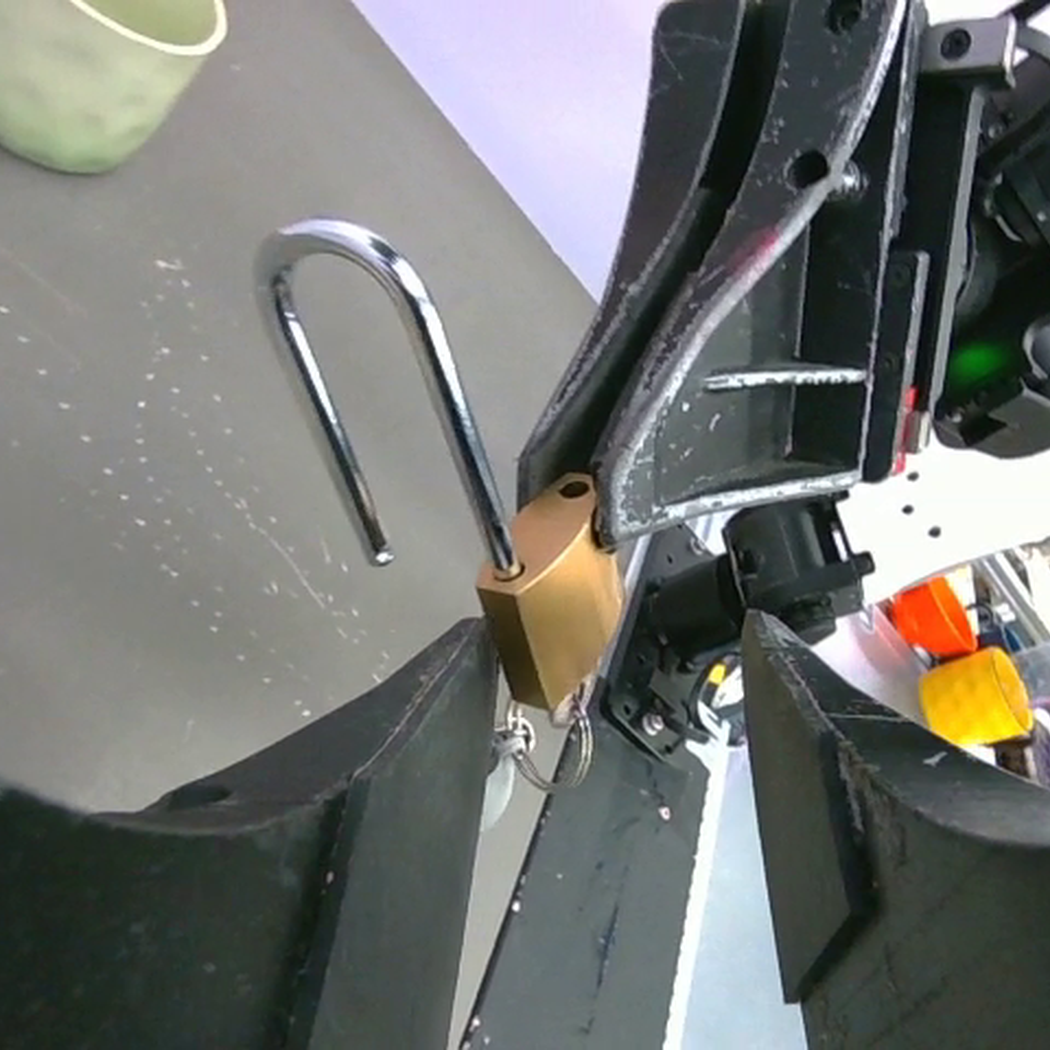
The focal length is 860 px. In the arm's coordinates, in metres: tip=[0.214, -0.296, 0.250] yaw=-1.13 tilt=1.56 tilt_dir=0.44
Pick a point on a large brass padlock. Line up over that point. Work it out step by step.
Large brass padlock: pixel (547, 585)
Going straight down, the gripper lands at: (100, 901)
Offset right in the image ≈ -0.021 m, ignoring height (the point only appears right of the landing spot because of the viewpoint)
Offset up in the image ≈ -0.003 m
Image right, in the arm's axes = (cos(yaw), sin(yaw)) = (cos(-1.13), sin(-1.13)) = (0.427, -0.904)
Image up, in the arm's axes = (-sin(yaw), cos(yaw)) = (0.904, 0.427)
Move = offset right × image right + offset up × image up = -0.021 × (0.427, -0.904) + (-0.003) × (0.904, 0.427) = (-0.012, 0.018) m
Target = tip + move = (0.214, -0.296) + (-0.012, 0.018) = (0.202, -0.278) m
Distance to move = √((-0.012)² + 0.018²) = 0.022 m
Lined up already (within 0.02 m)? 0.022 ≥ 0.02, so no
